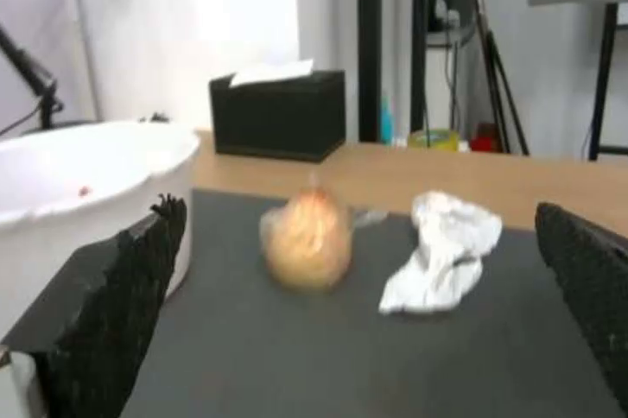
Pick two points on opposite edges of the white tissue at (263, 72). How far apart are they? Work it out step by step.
Physical size ~ 13.8 cm
Opposite edges: (233, 77), (313, 65)
Apparent size = sqrt((313 - 233)**2 + (77 - 65)**2) = 81 px
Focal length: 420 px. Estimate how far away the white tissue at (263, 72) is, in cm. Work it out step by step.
Distance from the camera = focal length * physical size / apparent size = 420 * 13.8 / 81 = 71.6 cm
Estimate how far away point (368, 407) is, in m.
0.270
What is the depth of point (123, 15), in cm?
91.6
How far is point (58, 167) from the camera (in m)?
0.452
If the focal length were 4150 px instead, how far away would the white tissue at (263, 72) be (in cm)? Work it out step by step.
Distance from the camera = focal length * physical size / apparent size = 4150 * 13.8 / 81 = 707.0 cm
